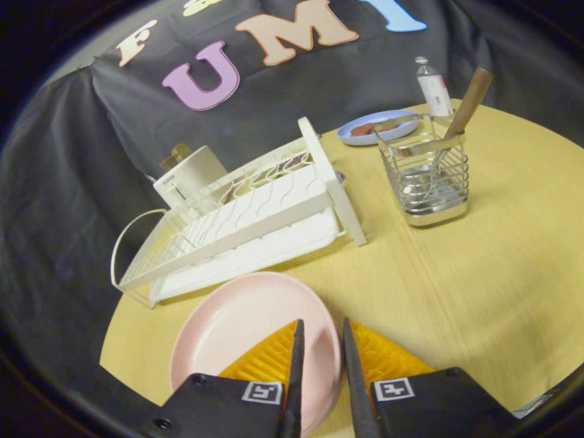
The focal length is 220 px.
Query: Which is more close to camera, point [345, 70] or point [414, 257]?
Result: point [414, 257]
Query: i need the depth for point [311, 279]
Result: about 8.5 inches
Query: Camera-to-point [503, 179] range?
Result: about 7.4 inches
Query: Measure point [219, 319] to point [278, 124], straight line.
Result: about 28.2 inches
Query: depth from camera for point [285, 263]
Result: about 10.1 inches
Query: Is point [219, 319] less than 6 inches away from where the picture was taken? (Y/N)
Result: N
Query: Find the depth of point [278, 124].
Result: about 28.7 inches
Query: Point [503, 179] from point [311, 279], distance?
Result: about 11.1 inches
